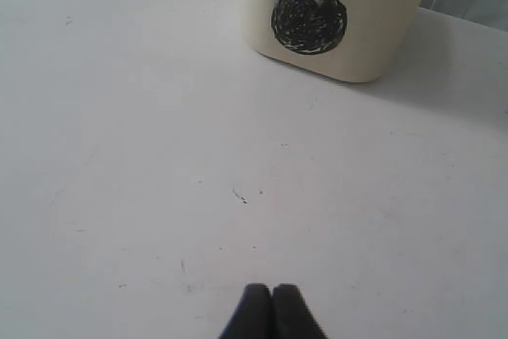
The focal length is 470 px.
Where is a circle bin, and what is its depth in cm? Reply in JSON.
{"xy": [324, 40], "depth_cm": 37.7}
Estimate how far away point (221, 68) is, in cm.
39.6
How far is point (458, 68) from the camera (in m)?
0.472
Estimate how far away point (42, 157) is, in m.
0.280
